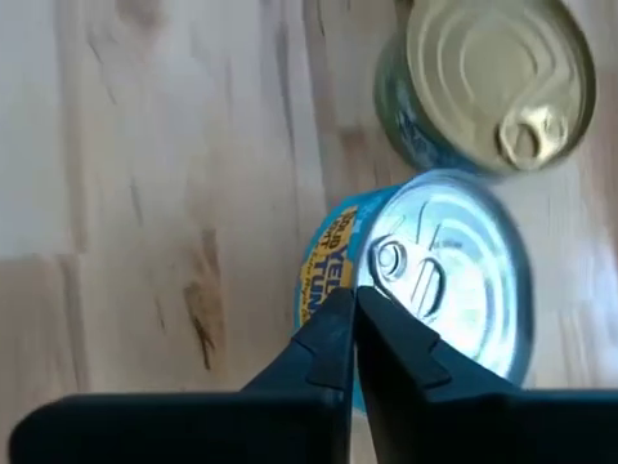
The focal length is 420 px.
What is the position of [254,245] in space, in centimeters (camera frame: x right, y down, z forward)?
(-2.1, 0.5, 16.0)

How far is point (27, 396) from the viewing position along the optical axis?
138 millimetres

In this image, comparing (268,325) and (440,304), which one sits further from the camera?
(268,325)

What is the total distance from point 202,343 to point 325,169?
0.08 metres

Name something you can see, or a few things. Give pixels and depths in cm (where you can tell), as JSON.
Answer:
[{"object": "gold-lidded tin", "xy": [497, 84]}, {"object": "silver-lidded tin", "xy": [433, 290], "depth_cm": 13.0}]

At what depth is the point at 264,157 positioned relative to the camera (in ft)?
0.54

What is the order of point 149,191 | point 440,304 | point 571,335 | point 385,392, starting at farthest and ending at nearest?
1. point 571,335
2. point 149,191
3. point 440,304
4. point 385,392

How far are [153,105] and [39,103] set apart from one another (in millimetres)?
38

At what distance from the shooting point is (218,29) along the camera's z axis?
16.6 centimetres

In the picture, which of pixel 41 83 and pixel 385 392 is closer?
pixel 385 392

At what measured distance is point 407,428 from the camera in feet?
0.21

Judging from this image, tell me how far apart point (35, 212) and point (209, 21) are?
97 millimetres

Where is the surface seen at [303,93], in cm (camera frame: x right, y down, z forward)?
(-0.2, -5.7, 17.1)

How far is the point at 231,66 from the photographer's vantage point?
0.544 ft

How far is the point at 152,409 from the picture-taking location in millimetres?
35

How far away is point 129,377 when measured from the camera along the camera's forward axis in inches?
5.72

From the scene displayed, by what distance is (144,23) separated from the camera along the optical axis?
160mm

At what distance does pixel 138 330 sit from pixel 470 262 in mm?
116
